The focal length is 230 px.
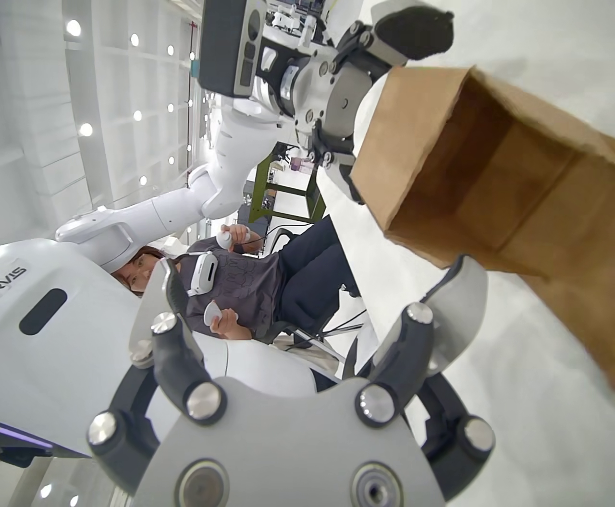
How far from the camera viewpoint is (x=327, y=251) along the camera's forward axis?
76.6 centimetres

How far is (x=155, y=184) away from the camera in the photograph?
18.536ft

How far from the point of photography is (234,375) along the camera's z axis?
367mm

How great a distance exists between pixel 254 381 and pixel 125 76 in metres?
6.22

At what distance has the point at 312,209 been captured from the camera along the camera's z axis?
1.09 metres

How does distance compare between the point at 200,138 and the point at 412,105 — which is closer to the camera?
the point at 412,105

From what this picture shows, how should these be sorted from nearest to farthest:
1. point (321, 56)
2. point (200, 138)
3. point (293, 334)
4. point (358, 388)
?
point (358, 388), point (321, 56), point (293, 334), point (200, 138)

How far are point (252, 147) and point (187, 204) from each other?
0.20m

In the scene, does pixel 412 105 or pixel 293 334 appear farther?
pixel 293 334

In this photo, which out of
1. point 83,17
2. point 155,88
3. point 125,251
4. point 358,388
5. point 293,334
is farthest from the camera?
point 155,88

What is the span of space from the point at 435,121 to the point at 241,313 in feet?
2.88

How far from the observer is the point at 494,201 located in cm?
14.3

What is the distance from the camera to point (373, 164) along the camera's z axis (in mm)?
142

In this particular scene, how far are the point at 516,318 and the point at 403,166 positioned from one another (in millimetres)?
108

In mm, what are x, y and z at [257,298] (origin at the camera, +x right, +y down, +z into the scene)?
(-173, 213, 862)

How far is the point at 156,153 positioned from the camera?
549.6 cm

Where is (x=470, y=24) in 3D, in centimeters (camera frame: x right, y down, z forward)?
(14.2, -18.4, 17.3)

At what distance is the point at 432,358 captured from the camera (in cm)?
7.5

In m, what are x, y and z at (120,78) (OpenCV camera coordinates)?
(-3.542, -3.168, 4.089)

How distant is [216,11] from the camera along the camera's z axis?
0.433 feet

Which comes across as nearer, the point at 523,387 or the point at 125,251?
the point at 523,387

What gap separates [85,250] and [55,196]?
4996 millimetres

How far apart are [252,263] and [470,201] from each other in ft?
2.78
